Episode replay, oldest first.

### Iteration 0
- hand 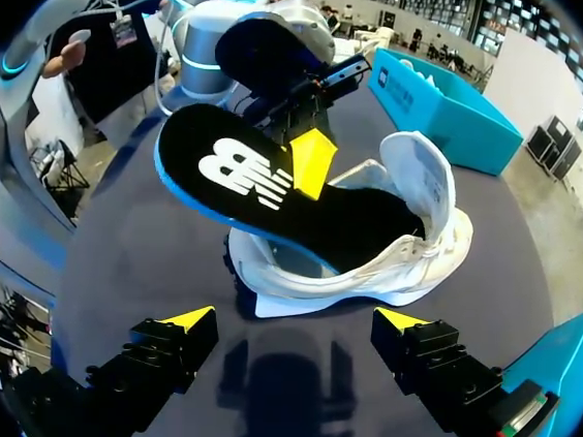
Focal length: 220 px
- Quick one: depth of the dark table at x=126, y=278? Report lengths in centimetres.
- 21.8 centimetres
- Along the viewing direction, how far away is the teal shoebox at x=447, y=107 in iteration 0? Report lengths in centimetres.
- 26.1 centimetres

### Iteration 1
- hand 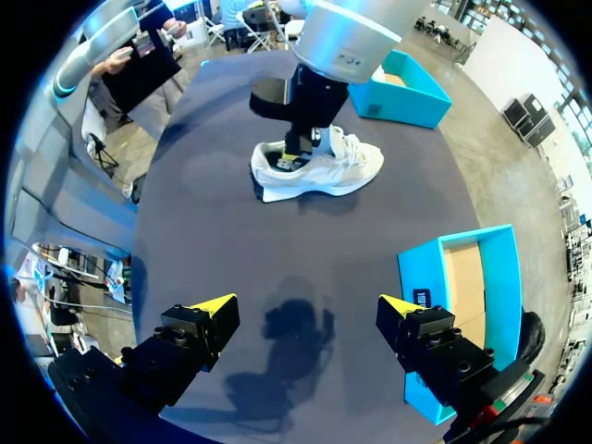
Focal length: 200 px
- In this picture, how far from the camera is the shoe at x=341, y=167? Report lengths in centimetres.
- 35.7 centimetres
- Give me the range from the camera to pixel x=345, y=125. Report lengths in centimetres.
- 48.8 centimetres
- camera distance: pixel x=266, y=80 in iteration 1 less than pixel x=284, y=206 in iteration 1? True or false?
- true

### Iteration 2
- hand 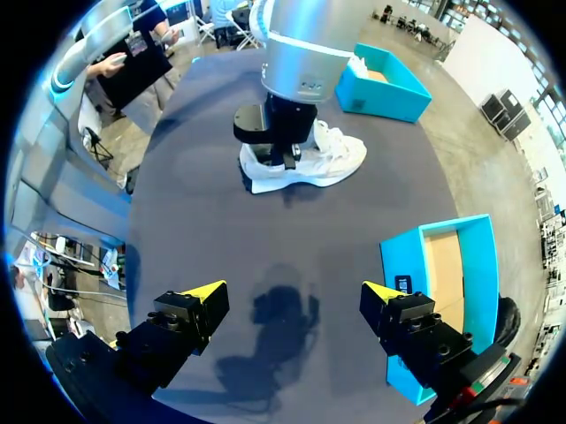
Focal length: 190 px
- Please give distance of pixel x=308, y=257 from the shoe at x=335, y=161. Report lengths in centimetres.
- 20.6 centimetres
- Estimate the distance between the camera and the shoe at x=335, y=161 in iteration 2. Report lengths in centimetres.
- 37.0 centimetres

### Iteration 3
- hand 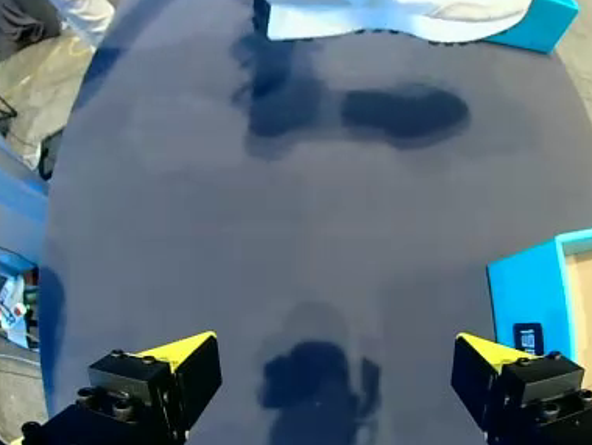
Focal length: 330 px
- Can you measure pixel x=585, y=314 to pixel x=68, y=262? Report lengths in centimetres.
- 74.8 centimetres
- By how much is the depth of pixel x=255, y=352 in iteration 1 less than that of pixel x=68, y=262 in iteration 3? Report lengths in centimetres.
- 8.3 centimetres
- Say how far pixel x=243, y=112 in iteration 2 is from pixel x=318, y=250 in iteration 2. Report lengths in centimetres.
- 29.1 centimetres
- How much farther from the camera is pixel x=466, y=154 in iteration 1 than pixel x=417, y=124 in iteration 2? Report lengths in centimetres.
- 105.6 centimetres
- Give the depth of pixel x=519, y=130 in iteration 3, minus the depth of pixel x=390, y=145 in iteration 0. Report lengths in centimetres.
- 27.2 centimetres
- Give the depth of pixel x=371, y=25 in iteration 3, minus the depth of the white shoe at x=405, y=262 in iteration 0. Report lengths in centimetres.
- 10.4 centimetres
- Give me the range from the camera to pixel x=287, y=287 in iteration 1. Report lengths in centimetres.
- 35.5 centimetres
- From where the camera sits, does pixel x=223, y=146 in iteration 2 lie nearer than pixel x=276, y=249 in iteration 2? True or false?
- false
